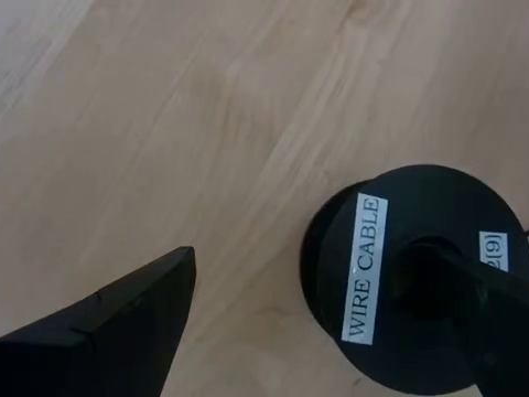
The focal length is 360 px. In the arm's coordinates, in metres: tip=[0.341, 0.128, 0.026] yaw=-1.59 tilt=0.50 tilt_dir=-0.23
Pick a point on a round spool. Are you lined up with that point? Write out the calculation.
Round spool: at (421, 275)
Spot straight below the gripper: (312, 264)
Error right in the picture ≈ 0.031 m
Error up in the picture ≈ -0.003 m
Picture right, in the arm's axes = (cos(yaw), sin(yaw)) = (cos(-1.59), sin(-1.59)) = (-0.019, -1.000)
Picture up, in the arm's axes = (-sin(yaw), cos(yaw)) = (1.000, -0.019)
Move = error right × picture right + error up × picture up = 0.031 × (-0.019, -1.000) + (-0.003) × (1.000, -0.019) = (-0.004, -0.031) m
Target = tip + move = (0.341, 0.128) + (-0.004, -0.031) = (0.337, 0.097) m
Distance to move = √((-0.004)² + (-0.031)²) = 0.031 m
Lined up (within 0.02 m)? 0.031 ≥ 0.02, so no
